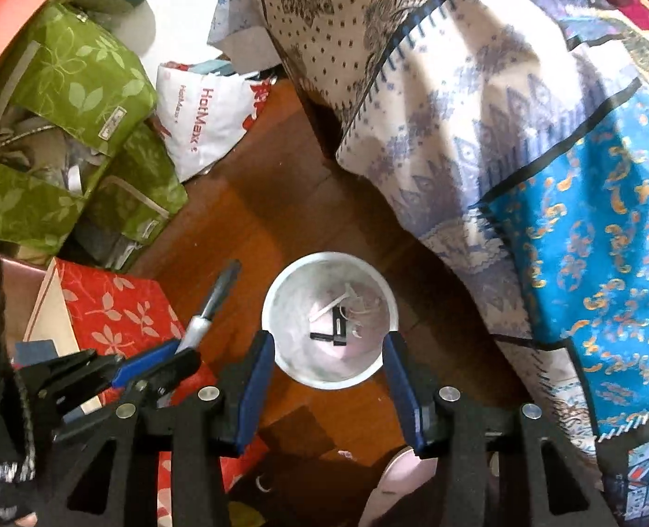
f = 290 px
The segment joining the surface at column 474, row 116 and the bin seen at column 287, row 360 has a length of 367 mm.
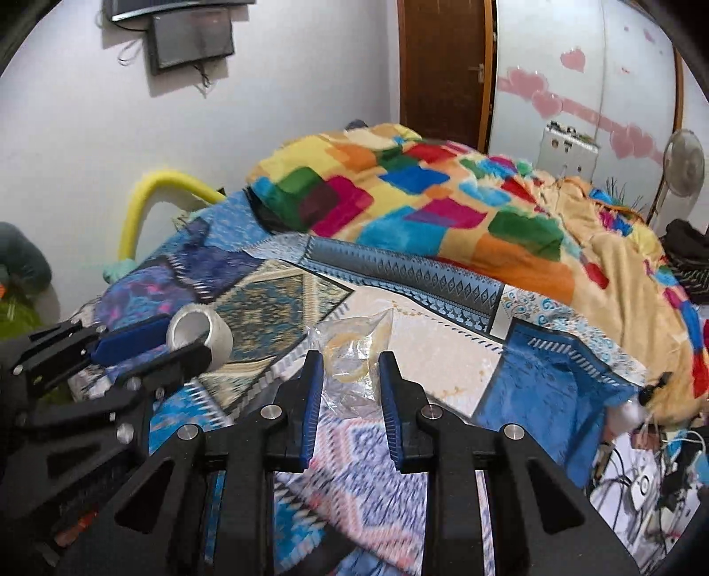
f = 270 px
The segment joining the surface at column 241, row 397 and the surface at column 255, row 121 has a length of 1414 mm.
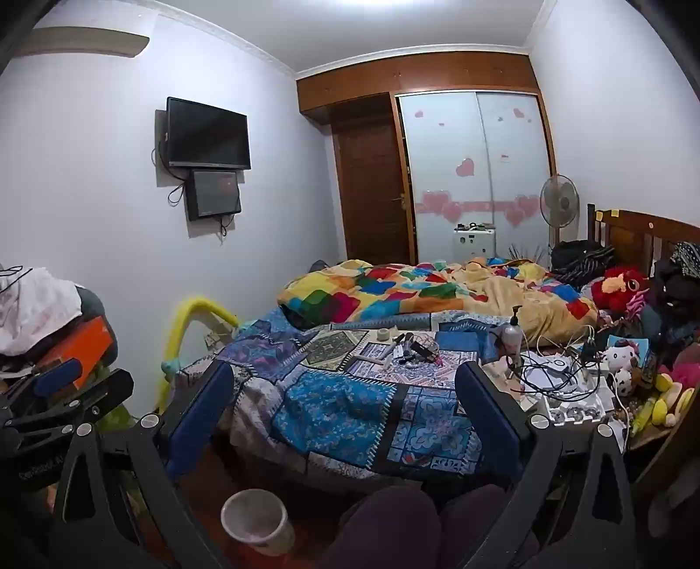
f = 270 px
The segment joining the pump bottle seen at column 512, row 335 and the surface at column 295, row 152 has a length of 2478 mm.
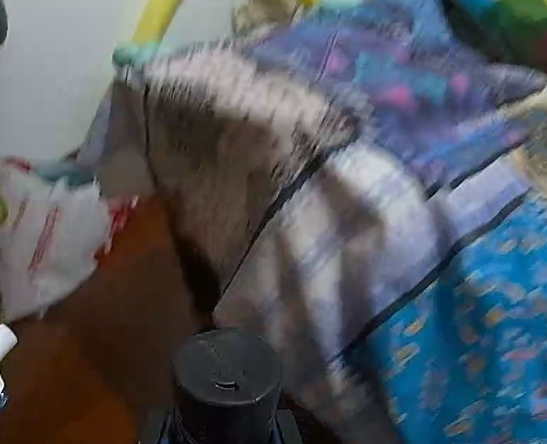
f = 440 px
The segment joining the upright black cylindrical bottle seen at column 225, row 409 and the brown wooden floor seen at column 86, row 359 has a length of 755 mm.
